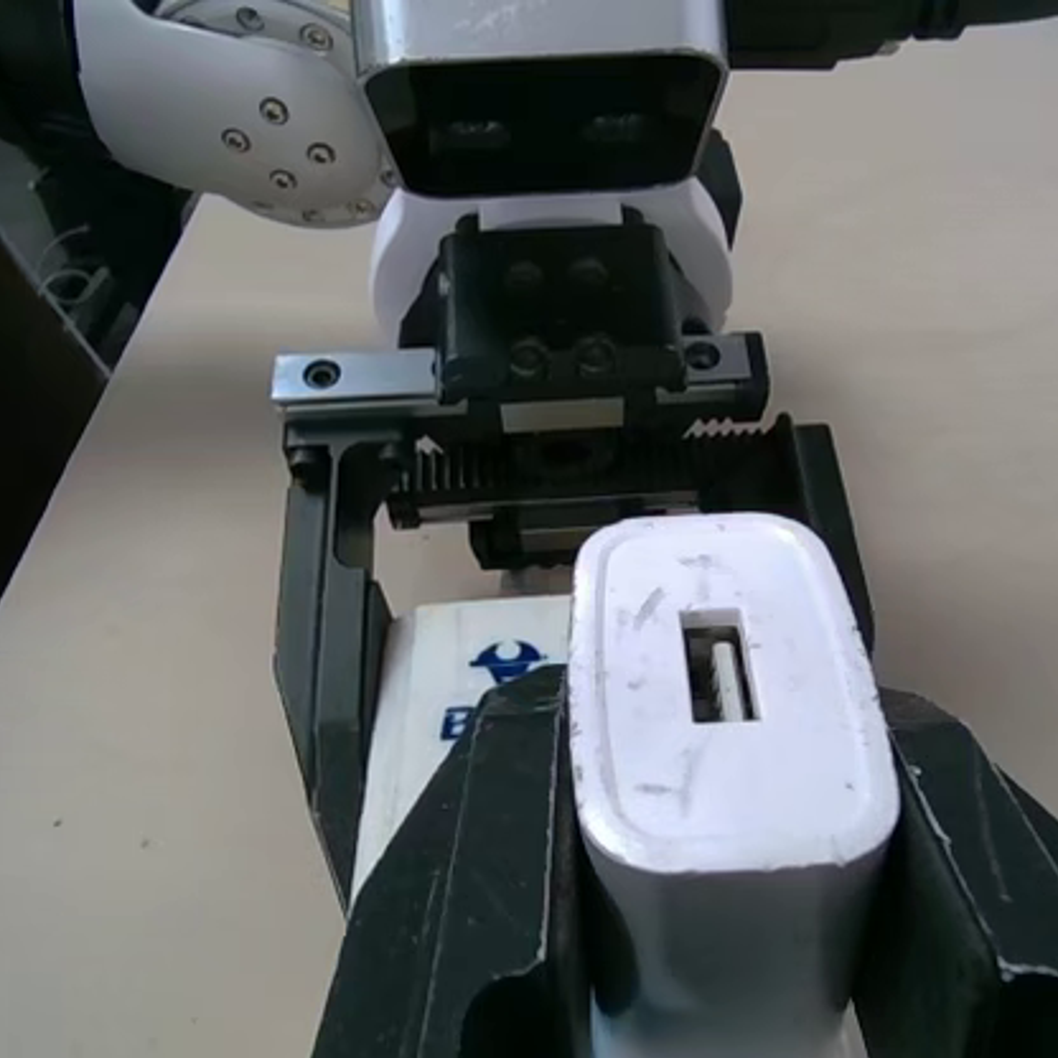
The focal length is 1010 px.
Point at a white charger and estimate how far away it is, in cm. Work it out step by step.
Pixel: (728, 743)
Opposite edges: (585, 837), (897, 813)
Apparent size = √((897 − 585)² + (837 − 813)²) = 313 px
Actual size ≈ 2.1 cm
Distance from the camera = focal length × actual size / apparent size = 1010 × 2.1 / 313 = 6.8 cm
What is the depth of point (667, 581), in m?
0.086
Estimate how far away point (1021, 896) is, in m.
0.063
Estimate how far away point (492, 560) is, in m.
0.181
